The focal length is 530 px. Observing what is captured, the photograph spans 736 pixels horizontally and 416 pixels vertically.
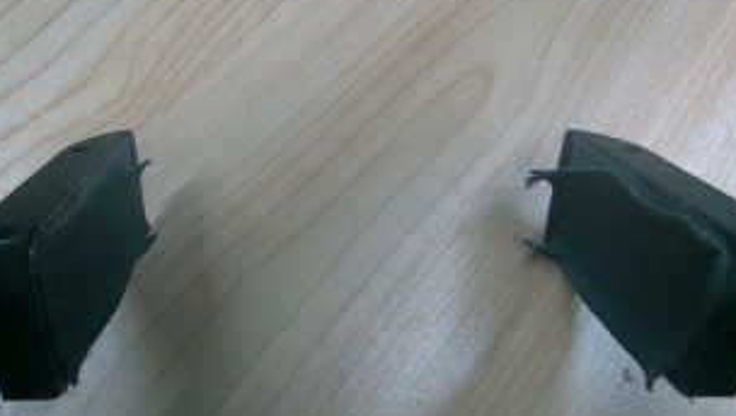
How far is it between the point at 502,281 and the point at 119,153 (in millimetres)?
72

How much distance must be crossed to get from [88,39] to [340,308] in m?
0.083

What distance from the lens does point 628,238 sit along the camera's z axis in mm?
81

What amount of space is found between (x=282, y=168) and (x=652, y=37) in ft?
0.305

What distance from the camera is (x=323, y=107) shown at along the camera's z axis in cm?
11.2

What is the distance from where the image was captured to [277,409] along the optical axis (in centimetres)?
9.1

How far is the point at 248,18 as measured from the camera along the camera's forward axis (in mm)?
119

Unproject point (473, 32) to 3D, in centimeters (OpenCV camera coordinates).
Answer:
(2.4, -4.1, 12.4)

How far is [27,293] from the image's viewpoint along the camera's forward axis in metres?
0.059

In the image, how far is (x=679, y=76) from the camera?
126 millimetres

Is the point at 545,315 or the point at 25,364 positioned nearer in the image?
the point at 25,364

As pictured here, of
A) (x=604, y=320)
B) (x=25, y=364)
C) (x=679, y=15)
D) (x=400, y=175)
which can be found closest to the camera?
(x=25, y=364)

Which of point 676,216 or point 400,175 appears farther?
point 400,175

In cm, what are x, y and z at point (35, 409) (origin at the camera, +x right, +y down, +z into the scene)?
(-5.7, 3.5, 8.6)

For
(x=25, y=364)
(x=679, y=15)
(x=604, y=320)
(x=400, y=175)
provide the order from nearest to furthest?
1. (x=25, y=364)
2. (x=604, y=320)
3. (x=400, y=175)
4. (x=679, y=15)

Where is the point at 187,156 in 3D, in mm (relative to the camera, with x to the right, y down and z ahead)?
(-38, -11, 105)

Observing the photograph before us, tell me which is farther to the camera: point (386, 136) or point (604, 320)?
point (386, 136)

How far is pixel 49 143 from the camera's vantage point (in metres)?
0.103

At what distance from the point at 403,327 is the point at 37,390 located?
0.059 metres

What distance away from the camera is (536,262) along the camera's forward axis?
10.6 cm

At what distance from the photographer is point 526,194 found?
11.1 cm

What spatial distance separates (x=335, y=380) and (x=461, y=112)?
0.061 m

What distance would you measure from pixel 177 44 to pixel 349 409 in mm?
85
